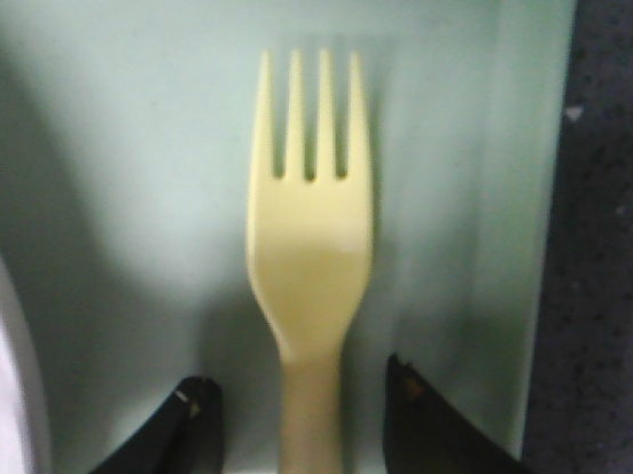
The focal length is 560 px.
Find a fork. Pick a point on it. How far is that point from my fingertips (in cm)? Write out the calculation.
Where the fingertips would meet: pixel (303, 416), depth ~ 11.7 cm
Fork: pixel (309, 223), depth ~ 11.2 cm
Forward = object depth - fingertip depth = 11.2 - 11.7 = -0.5 cm
Right of the fingertips ~ 0.1 cm
Down from the fingertips ~ -3.9 cm
Straight-line distance = sqrt(forward**2 + right**2 + down**2) = sqrt((-0.5)**2 + 0.1**2 + (-3.9)**2) = 3.9 cm
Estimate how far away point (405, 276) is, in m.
0.119
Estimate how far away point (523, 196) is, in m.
0.111
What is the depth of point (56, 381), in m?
0.131
